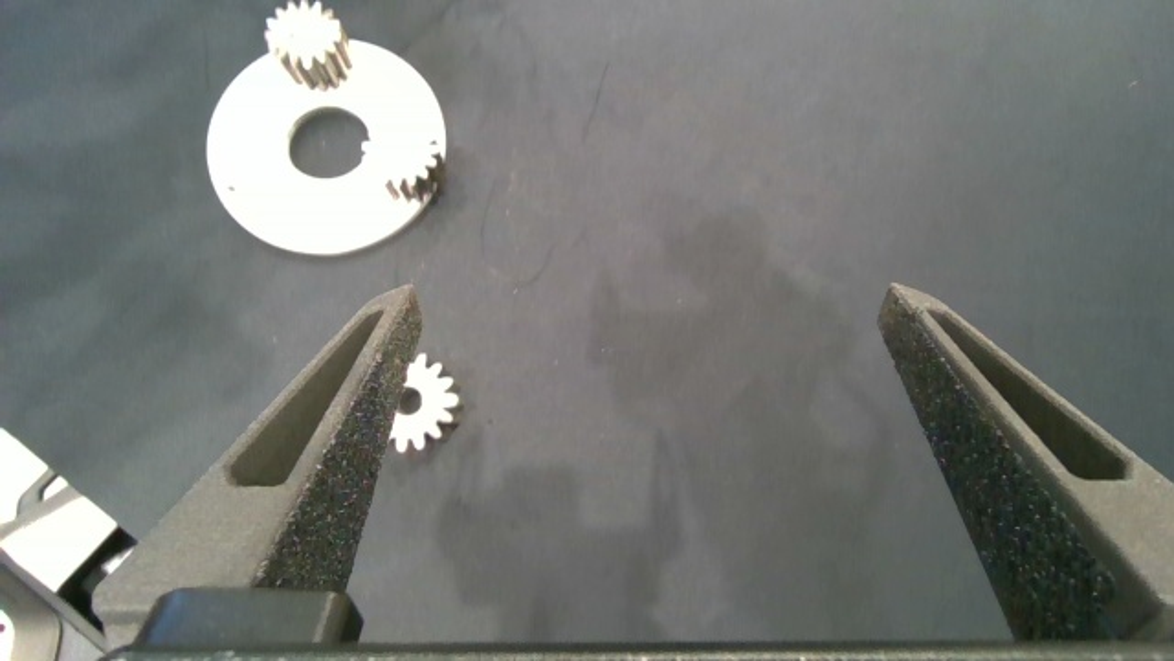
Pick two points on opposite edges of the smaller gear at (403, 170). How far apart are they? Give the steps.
Actual size ≈ 3.4 cm
Edge pixels: (380, 170), (443, 170)
Size in pixels = 443 - 380 = 63 px
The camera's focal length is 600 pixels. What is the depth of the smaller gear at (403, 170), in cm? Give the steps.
Distance from the camera = focal length × actual size / size in pixels = 600 × 3.4 / 63 = 32.4 cm
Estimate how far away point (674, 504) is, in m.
0.336
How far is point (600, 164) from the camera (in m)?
0.376
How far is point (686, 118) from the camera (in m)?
0.387
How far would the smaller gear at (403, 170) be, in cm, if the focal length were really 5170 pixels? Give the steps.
Distance from the camera = focal length × actual size / size in pixels = 5170 × 3.4 / 63 = 279.0 cm
